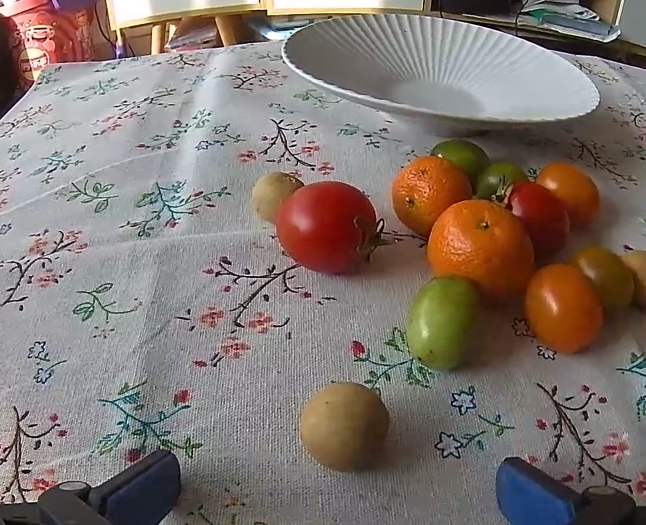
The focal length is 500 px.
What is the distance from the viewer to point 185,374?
0.167 m

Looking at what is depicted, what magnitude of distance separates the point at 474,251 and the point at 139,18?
116.3 cm

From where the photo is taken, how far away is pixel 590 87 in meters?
0.277

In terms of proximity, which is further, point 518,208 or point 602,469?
point 518,208

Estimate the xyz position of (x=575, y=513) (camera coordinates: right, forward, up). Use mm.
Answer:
(52, 81, -49)

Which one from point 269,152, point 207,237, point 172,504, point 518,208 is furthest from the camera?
point 269,152

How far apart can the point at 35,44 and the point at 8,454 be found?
128.6 cm

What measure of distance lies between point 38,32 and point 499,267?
52.01 inches

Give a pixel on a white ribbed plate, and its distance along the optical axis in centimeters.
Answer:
(353, 40), 34.4 centimeters

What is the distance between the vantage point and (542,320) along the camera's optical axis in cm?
16.6

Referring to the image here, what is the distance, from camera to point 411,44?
358 millimetres

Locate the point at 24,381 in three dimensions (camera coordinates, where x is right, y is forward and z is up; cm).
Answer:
(-11.7, 16.4, -4.1)

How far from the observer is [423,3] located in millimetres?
1058

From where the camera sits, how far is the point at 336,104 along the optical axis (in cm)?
31.9

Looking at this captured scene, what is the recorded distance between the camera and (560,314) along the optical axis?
16.2cm

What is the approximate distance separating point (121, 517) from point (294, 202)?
132 mm

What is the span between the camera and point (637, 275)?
0.181m

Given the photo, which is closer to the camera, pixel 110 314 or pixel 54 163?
pixel 110 314

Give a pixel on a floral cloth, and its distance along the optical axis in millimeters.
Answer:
(87, 302), 194 millimeters
